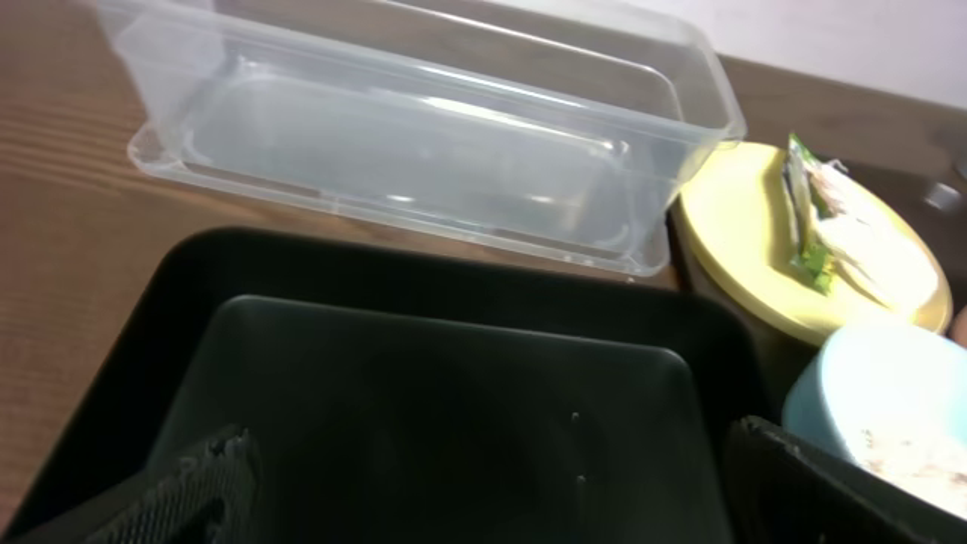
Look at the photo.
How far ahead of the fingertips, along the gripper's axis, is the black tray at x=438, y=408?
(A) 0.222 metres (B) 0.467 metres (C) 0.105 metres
C
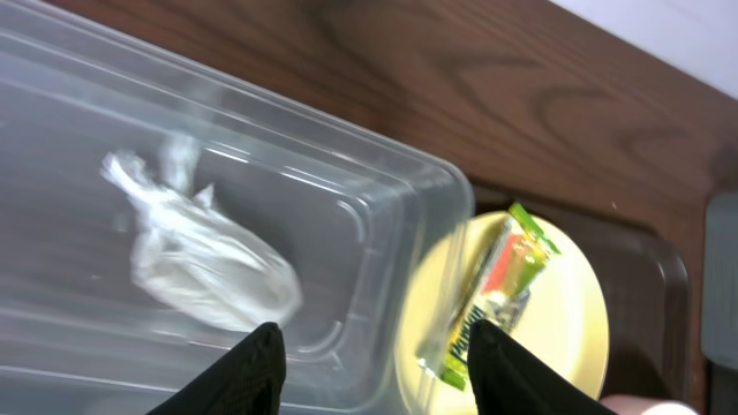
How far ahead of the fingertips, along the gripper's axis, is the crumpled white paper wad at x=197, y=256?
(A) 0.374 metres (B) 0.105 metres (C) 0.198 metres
B
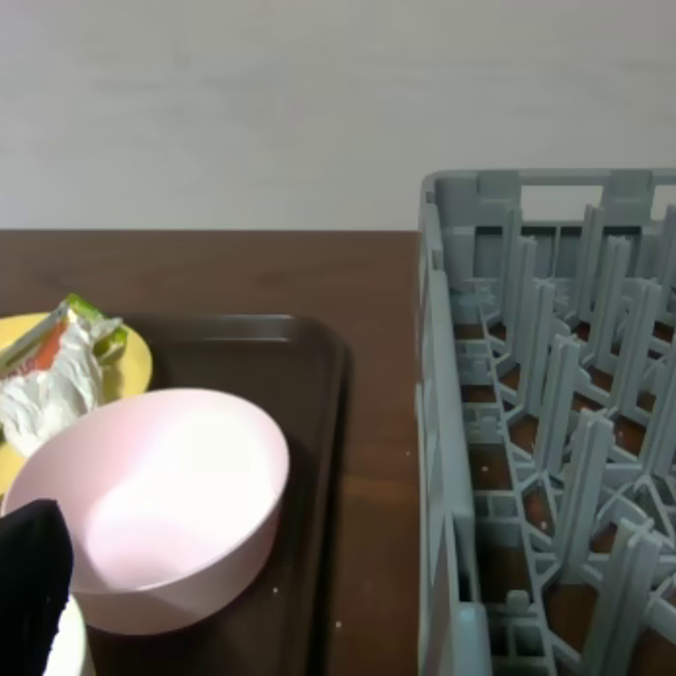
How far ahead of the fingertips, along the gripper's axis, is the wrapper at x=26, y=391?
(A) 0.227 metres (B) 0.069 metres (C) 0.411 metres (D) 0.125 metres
A
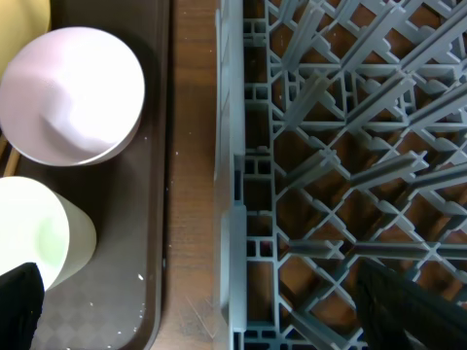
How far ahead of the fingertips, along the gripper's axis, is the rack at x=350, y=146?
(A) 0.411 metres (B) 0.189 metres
B
